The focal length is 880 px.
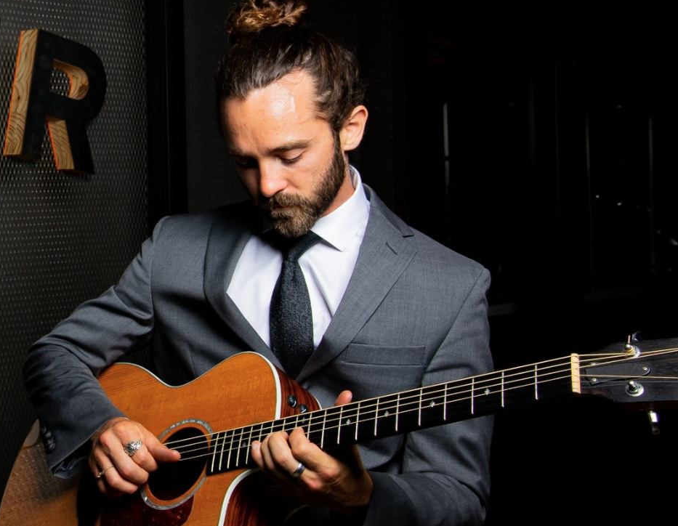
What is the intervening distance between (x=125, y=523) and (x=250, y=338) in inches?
15.1

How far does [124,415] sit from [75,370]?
6.1 inches

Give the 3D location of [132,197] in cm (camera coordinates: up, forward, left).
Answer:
(20, 276, 65)

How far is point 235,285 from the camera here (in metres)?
1.72

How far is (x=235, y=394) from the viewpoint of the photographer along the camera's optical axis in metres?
1.49

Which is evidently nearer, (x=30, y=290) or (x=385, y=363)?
(x=385, y=363)

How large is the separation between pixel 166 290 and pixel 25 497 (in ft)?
1.62

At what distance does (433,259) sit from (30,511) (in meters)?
0.92

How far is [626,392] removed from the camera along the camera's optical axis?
3.48ft

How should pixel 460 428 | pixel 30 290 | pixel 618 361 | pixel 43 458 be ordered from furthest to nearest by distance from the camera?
pixel 30 290, pixel 43 458, pixel 460 428, pixel 618 361

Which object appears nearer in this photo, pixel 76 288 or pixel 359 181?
pixel 359 181

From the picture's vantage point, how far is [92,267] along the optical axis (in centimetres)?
265

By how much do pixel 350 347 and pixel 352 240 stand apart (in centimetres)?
25

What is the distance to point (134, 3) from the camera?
2.75 meters

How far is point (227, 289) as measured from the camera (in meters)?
1.69

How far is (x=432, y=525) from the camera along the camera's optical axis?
4.61 ft

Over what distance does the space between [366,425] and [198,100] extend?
1.84 m

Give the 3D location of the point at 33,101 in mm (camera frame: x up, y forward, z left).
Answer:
(448, 2421, 845)

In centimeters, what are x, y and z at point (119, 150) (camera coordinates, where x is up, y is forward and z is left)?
(35, 273, 68)

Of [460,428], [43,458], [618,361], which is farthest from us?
[43,458]

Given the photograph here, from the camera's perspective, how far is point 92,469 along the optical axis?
154 centimetres

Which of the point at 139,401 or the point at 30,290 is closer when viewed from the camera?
the point at 139,401

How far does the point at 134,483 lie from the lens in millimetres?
1478
